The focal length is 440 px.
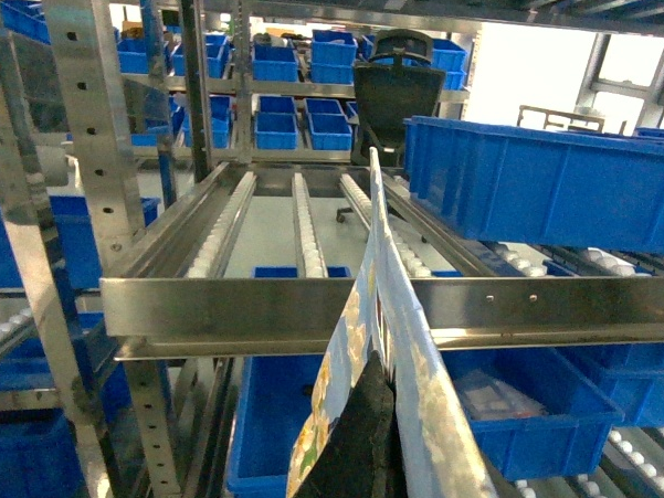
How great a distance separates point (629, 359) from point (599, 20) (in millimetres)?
932

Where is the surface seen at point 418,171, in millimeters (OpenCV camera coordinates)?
(182, -163, 932)

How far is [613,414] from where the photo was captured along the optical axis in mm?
896

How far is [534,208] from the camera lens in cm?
67.9

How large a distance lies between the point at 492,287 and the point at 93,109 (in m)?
0.511

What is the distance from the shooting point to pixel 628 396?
100.3 cm

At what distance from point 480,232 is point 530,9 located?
851mm

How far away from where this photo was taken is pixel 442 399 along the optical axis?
67 millimetres

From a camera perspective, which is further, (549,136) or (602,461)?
(602,461)

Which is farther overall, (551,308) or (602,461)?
(602,461)

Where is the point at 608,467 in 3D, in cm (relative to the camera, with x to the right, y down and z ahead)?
(64.4, 51.1, 99.1)

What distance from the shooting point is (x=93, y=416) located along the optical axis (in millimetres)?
693

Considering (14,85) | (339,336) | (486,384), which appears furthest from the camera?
(486,384)

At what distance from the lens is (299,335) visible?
52.6 cm

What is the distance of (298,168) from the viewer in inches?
53.18

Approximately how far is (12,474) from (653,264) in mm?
1263

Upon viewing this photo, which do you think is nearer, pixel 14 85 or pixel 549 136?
pixel 14 85

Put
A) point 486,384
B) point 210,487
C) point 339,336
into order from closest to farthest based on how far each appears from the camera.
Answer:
point 339,336 → point 210,487 → point 486,384

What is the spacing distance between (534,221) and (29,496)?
1103mm

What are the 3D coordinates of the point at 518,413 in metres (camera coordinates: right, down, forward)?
(0.472, 0.417, 1.089)

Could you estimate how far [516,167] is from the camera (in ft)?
2.141

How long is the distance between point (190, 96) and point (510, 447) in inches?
41.45

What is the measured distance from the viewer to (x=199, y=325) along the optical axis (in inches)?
20.19
